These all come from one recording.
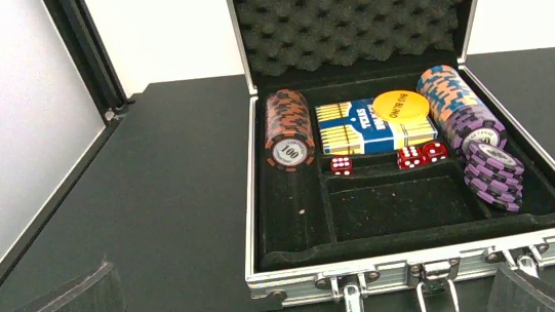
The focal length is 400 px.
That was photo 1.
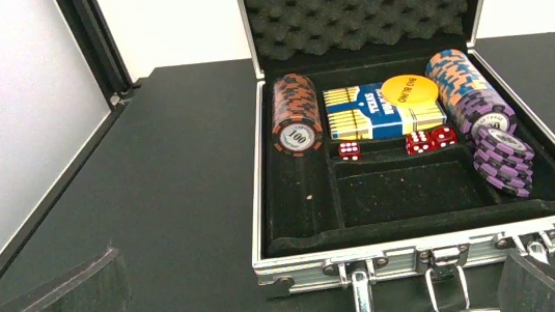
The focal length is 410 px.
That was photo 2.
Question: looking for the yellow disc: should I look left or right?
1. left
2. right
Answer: 2

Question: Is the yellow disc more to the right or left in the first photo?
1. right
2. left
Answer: 1

